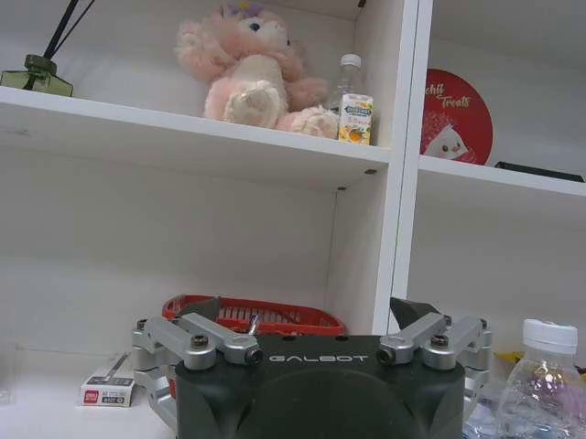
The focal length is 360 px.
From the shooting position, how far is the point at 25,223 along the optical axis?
0.574m

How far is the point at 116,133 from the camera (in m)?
0.430

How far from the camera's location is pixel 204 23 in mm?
551

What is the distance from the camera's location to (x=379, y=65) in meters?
0.494

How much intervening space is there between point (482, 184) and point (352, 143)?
181 mm

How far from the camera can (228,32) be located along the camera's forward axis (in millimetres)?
534

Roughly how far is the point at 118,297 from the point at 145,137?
29.2 centimetres

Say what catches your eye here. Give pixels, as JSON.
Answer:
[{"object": "small clear bottle", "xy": [548, 383]}]

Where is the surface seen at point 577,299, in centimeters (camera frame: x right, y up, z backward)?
(57.1, -15.2, -69.3)

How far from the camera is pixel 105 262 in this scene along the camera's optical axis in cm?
58.5

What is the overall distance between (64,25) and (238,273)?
0.476m

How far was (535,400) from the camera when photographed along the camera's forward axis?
241 millimetres

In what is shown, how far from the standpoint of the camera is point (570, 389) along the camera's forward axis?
23.5 cm

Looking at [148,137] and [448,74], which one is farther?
[448,74]

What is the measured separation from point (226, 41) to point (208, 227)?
0.293m

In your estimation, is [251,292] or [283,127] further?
[251,292]

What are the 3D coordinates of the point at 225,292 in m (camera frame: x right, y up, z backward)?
(-0.104, -0.119, -0.607)

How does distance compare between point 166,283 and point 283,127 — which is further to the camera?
point 166,283
